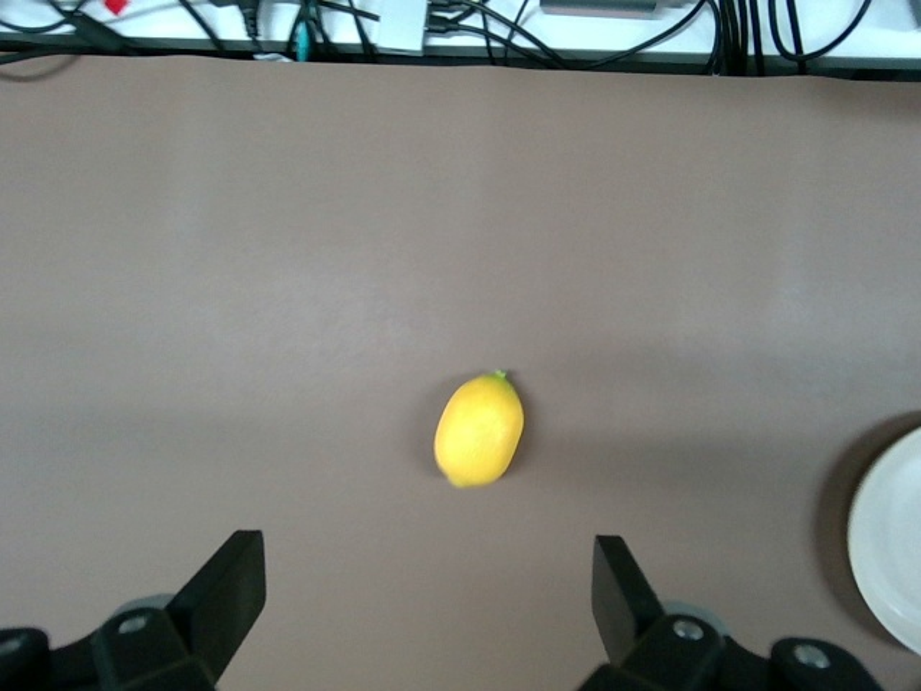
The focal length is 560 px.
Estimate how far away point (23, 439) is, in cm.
48.7
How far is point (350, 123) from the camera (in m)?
0.47
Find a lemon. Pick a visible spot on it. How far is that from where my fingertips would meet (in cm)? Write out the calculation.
Where the fingertips would meet: pixel (430, 562), depth ≈ 16.4 cm
Lemon: pixel (481, 423), depth ≈ 41.0 cm
Forward = object depth − fingertip depth = 41.0 − 16.4 = 24.6 cm
Right of the fingertips ≈ 2.2 cm
Down from the fingertips ≈ -0.9 cm
Distance = √(forward² + right² + down²) = √(24.6² + 2.2² + (-0.9)²) = 24.7 cm
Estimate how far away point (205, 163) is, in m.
0.47
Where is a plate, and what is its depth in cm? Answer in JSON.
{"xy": [884, 524], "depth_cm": 43.4}
